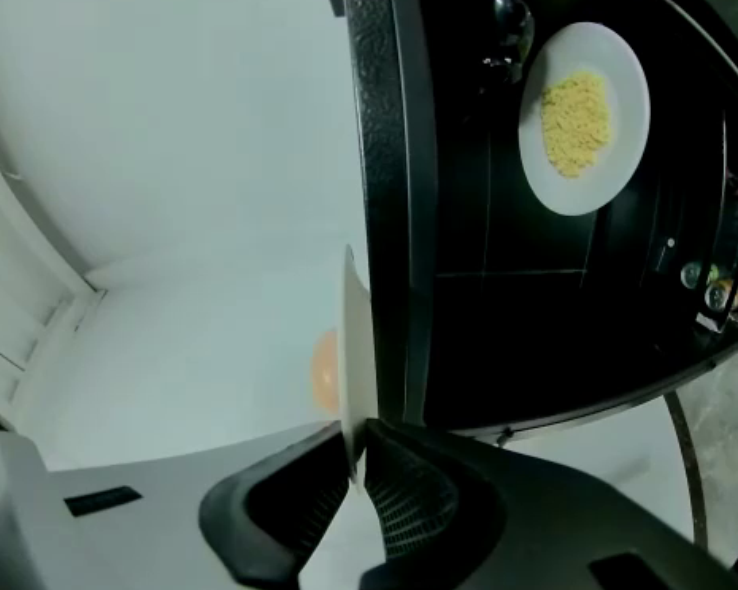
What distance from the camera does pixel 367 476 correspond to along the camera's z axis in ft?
0.316

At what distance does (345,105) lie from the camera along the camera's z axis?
0.595 meters

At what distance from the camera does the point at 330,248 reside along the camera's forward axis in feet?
3.225

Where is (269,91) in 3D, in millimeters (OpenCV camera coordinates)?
(-281, -593, 539)

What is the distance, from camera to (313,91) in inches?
21.89

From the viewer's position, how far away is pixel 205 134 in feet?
1.952

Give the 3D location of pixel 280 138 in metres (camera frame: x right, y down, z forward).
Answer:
(-0.273, -0.493, 0.648)

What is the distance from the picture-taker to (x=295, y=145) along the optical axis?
670 millimetres

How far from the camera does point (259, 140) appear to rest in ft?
2.110

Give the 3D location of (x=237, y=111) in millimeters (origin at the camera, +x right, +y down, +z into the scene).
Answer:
(-392, -562, 567)

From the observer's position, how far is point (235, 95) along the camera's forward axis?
20.90 inches

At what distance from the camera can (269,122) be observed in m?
0.608
